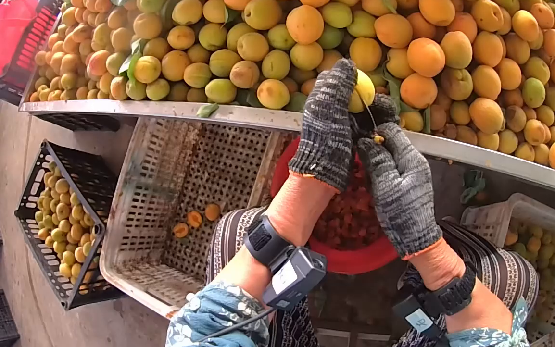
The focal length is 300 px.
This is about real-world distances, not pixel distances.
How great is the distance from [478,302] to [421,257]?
90 mm

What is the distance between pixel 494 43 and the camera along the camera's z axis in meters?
0.31

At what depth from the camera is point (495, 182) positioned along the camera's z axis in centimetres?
67.1

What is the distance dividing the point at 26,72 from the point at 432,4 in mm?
977

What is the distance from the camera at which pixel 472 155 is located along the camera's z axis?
0.32m

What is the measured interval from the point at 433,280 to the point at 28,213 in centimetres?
118.9

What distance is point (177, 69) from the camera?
43.8 cm

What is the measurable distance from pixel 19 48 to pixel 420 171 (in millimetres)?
1016

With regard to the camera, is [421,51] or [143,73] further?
[143,73]

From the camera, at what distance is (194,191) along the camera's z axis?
0.89 metres

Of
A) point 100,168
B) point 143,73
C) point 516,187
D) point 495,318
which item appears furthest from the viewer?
point 100,168

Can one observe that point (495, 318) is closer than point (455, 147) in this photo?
Yes

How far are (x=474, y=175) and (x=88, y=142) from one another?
1418mm

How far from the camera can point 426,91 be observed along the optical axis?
0.34 m

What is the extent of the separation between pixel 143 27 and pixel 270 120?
27.6 centimetres

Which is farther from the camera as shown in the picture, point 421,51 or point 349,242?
point 349,242

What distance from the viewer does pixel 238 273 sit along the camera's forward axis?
0.29 meters

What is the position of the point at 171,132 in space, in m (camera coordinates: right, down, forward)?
(-0.294, -0.118, 0.785)

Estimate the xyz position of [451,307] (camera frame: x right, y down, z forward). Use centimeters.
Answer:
(17.8, 13.3, 24.1)

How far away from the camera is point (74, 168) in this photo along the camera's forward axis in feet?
2.62

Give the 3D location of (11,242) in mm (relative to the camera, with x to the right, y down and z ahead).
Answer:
(-1520, 362, 1146)

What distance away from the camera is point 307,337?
37.3 centimetres

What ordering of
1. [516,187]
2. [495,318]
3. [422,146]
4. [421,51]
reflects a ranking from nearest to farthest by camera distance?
[495,318]
[421,51]
[422,146]
[516,187]
